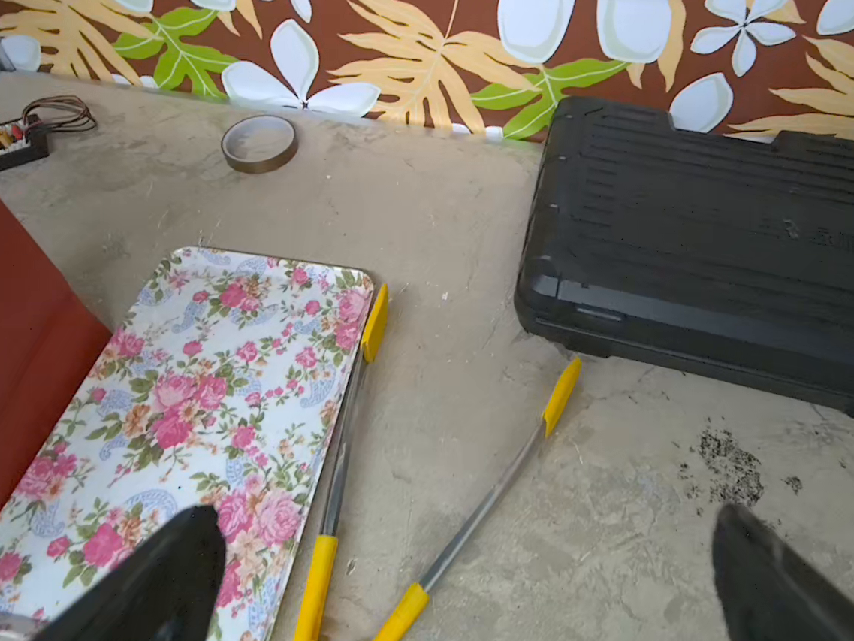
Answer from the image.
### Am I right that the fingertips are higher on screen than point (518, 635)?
yes

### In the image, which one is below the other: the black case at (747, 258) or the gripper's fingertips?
the gripper's fingertips

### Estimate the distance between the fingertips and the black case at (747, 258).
419 mm

